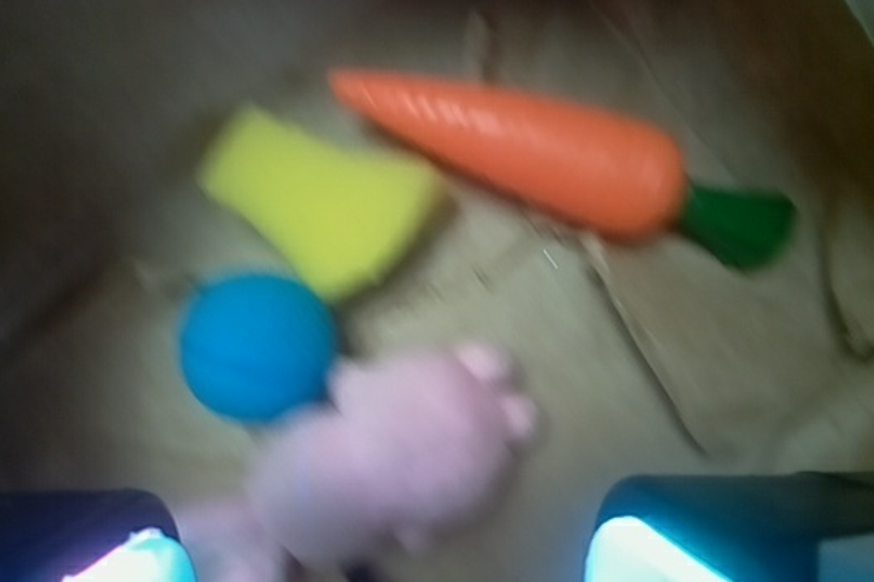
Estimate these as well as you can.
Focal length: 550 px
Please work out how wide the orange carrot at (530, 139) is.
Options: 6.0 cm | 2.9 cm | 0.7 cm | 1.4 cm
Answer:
2.9 cm
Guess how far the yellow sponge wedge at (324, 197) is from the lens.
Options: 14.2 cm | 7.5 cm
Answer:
14.2 cm
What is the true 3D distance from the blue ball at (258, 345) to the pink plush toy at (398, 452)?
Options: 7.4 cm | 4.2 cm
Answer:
4.2 cm
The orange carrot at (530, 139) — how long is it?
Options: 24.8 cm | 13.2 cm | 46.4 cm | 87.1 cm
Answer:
13.2 cm
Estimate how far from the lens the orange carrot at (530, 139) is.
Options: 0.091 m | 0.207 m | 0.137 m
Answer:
0.137 m
